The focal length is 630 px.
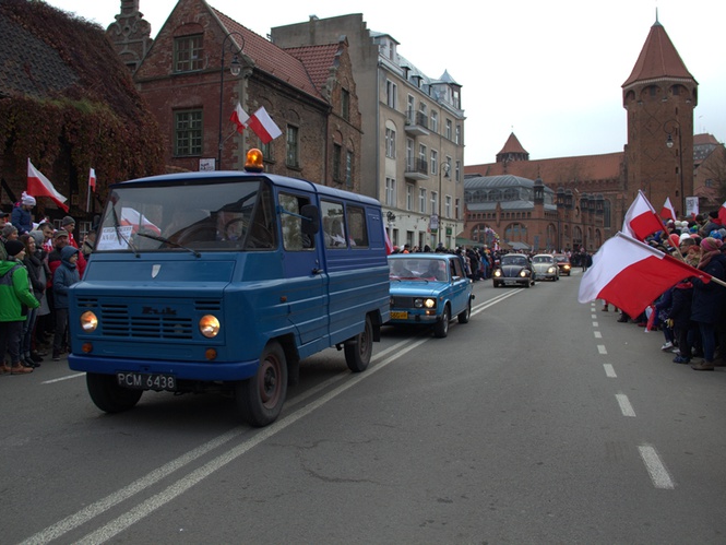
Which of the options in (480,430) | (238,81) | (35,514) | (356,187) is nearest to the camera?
(35,514)

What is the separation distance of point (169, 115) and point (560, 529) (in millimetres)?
26901

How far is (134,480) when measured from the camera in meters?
4.65

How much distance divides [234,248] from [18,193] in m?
13.0

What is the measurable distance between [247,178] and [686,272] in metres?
4.56

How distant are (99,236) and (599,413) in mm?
5665

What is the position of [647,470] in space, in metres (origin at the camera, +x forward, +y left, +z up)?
(5.11, -2.32, -1.61)

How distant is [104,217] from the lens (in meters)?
6.54

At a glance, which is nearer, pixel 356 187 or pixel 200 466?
pixel 200 466

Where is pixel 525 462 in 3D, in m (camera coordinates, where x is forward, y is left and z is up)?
(5.21, -1.34, -1.57)

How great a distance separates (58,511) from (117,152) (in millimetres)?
16103

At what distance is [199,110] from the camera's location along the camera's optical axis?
2714cm

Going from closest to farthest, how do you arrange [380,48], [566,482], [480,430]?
[566,482] < [480,430] < [380,48]

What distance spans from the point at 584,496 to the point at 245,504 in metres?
2.39

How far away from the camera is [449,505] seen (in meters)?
4.29

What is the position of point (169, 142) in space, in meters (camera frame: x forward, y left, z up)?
(27.28, 8.35, 5.61)

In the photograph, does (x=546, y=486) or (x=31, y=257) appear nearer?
(x=546, y=486)

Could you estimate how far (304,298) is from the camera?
22.1 ft

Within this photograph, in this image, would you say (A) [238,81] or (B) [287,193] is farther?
(A) [238,81]

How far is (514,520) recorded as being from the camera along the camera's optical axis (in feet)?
13.3

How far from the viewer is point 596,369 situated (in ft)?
31.9

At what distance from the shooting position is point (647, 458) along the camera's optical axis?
17.8 feet

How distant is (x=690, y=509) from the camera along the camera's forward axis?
170 inches
